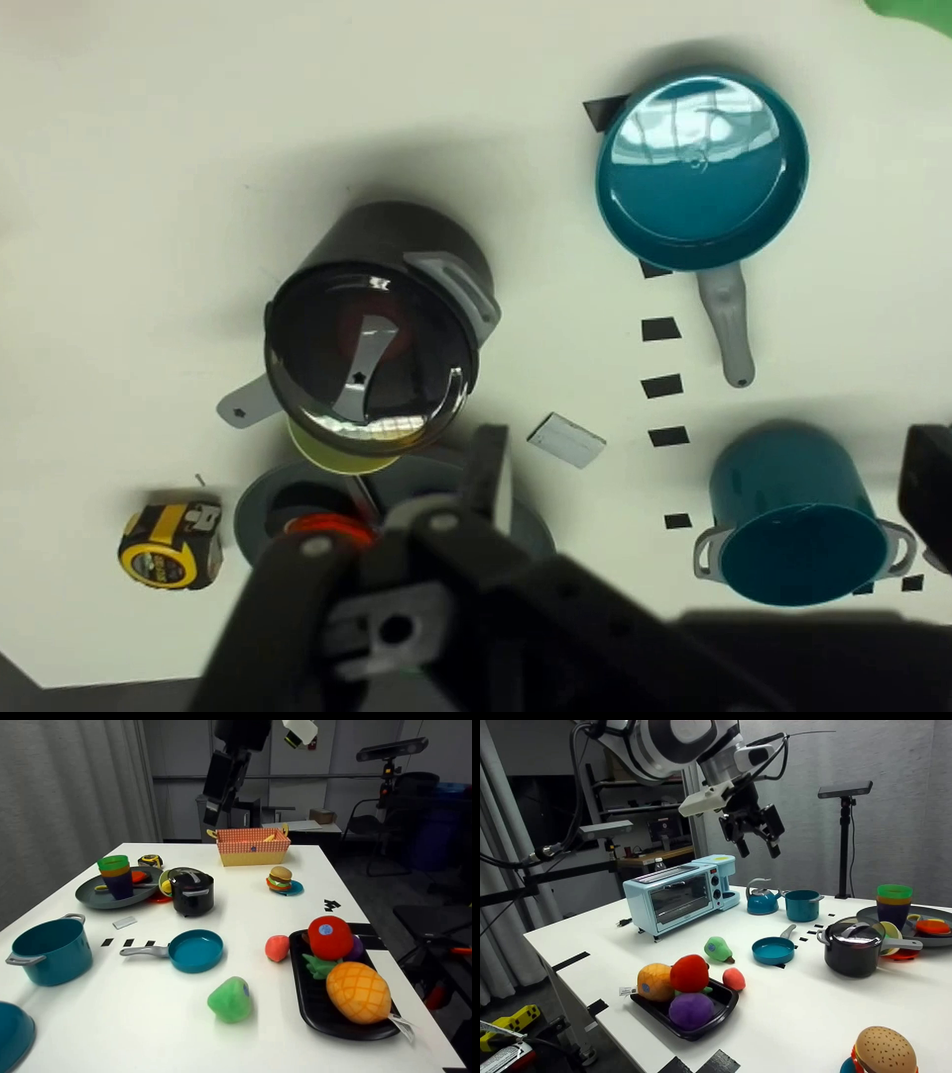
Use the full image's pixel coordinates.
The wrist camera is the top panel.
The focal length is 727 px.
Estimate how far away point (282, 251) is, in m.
0.463
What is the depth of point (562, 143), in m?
0.413
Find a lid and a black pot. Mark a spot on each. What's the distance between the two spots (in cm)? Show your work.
Lid: pixel (399, 380), depth ≈ 40.8 cm
Black pot: pixel (399, 232), depth ≈ 39.0 cm
Gap in the image plane ≈ 8.0 cm
Depth gap = 40.8 - 39.0 = 1.8 cm
Distance = √(gap in the image plane² + depth gap²) = √(8.0² + 1.8²) = 8.2 cm
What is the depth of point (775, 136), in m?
0.400
